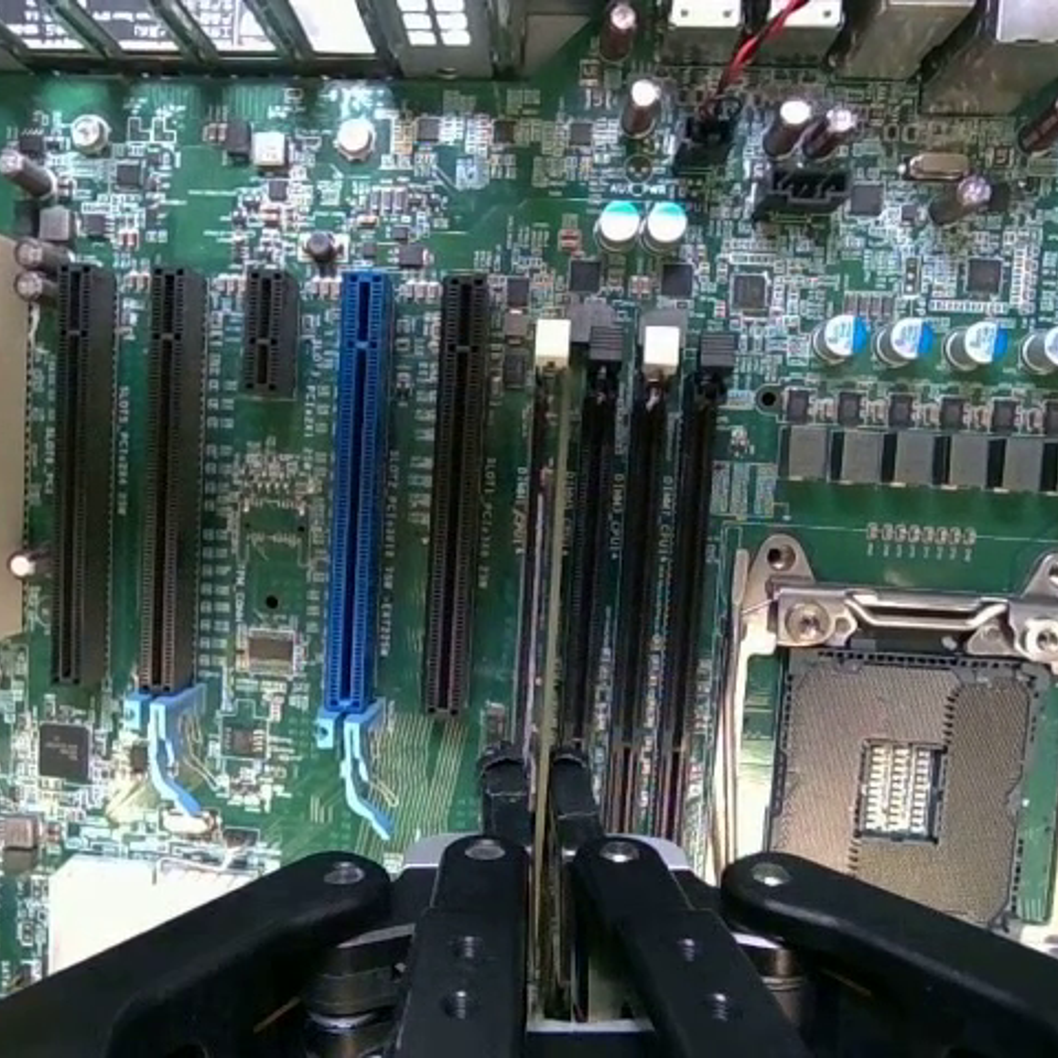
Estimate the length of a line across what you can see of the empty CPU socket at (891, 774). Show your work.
Real size ≈ 4.7 cm
Edge pixels: (781, 755), (1009, 795)
Size in pixels = √((1009 − 781)² + (795 − 755)²) = 231 px
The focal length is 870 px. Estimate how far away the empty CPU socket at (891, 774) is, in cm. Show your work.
Distance = focal length × real size ÷ size in pixels = 870 × 4.7 ÷ 231 = 17.7 cm
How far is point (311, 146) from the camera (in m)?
0.183
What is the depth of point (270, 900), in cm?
9.5
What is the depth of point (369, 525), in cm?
18.0
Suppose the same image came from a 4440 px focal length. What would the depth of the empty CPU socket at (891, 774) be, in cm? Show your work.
Distance = focal length × real size ÷ size in pixels = 4440 × 4.7 ÷ 231 = 90.3 cm
